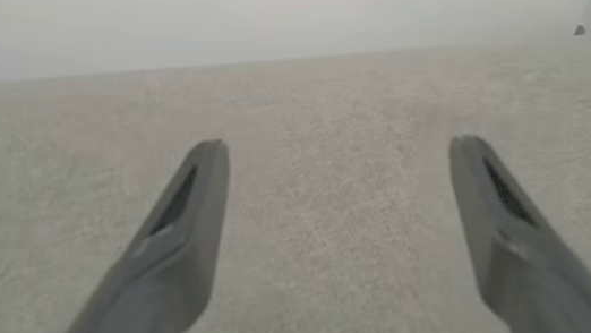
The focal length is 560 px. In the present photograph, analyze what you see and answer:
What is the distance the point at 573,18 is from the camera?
2.320 feet

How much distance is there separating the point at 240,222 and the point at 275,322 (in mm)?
55

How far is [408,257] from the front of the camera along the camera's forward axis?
0.847ft

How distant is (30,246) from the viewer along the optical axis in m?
0.26

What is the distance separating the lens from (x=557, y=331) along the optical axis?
0.07 m

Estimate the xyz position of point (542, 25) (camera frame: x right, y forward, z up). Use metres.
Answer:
(0.324, 0.688, 0.182)

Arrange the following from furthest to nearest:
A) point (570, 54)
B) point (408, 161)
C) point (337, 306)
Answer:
point (570, 54) > point (408, 161) > point (337, 306)

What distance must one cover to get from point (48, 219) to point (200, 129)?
93 mm

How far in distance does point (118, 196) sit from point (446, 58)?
26.0cm

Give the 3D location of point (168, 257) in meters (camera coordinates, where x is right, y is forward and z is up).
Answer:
(-0.018, 0.083, -0.012)

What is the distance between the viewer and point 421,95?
14.45 inches

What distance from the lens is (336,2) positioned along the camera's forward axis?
1.781 feet

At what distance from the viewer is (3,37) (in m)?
0.44

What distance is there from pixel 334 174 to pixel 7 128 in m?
0.18

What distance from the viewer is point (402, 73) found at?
1.288 feet

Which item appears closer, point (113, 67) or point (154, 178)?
point (154, 178)

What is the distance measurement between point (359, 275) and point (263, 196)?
0.212 feet

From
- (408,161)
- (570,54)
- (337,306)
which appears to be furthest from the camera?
(570,54)

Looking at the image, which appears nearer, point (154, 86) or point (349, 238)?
point (349, 238)

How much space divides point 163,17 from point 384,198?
0.962ft

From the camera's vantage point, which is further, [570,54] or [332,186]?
[570,54]

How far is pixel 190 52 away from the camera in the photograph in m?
0.51

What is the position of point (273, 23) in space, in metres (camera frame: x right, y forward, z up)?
(-0.022, 0.529, 0.139)
